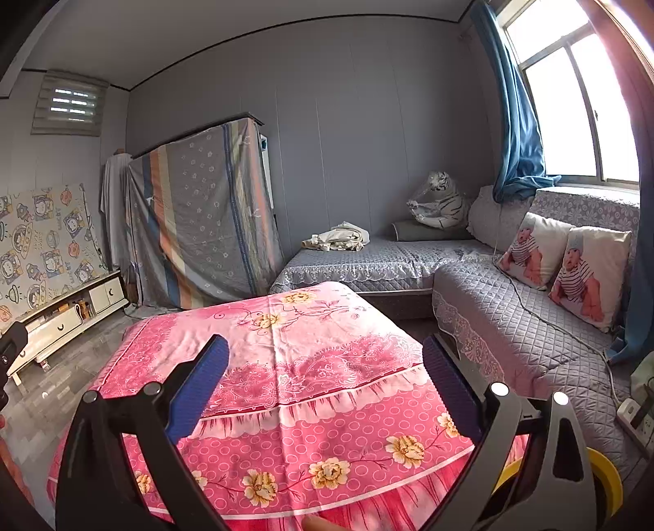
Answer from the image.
Q1. What's the range from the camera to the surface at [352, 146]?
A1. From the lens, the surface at [352, 146] is about 2.17 m away.

Q2. does the surface at [184, 455] sit closer to the lens than the plush tiger at [442, 204] does
Return a boolean.
A2. True

Q3. Seen from the camera, which is farther off, the grey quilted corner sofa at [510, 322] or the crumpled cloth at [339, 237]?
A3. Comparing the grey quilted corner sofa at [510, 322] with the crumpled cloth at [339, 237], the object at greater depth is the crumpled cloth.

